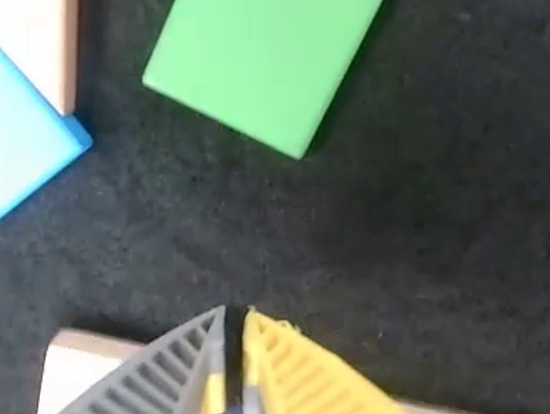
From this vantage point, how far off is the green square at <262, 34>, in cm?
Maybe 10.6 centimeters.
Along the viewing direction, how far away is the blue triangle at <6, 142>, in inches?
Estimated at 4.6 inches.
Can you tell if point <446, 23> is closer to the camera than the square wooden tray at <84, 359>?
yes
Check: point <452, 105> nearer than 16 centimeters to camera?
yes
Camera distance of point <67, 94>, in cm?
Roughly 11.3 centimeters from the viewpoint.
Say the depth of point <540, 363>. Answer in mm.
Approximately 143 millimeters.
